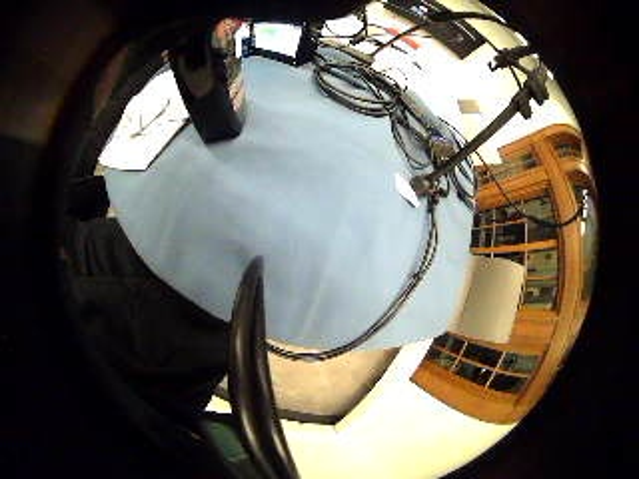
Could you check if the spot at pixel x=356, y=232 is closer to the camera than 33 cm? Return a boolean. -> true
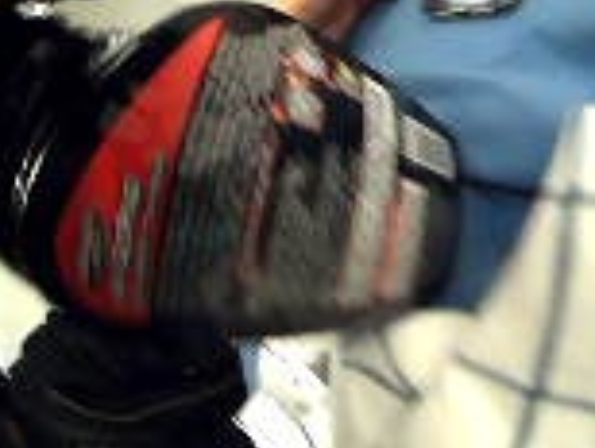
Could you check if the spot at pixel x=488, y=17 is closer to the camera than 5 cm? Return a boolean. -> false
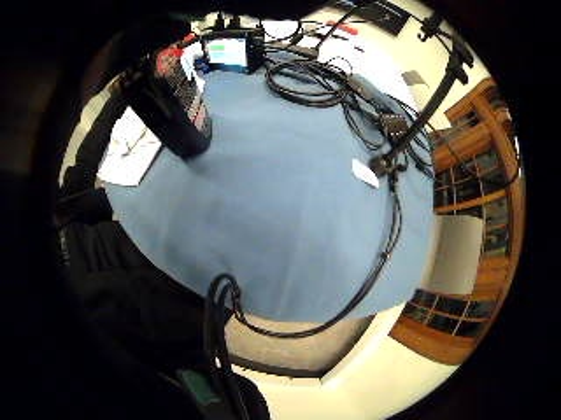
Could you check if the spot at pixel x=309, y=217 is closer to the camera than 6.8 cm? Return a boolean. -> false
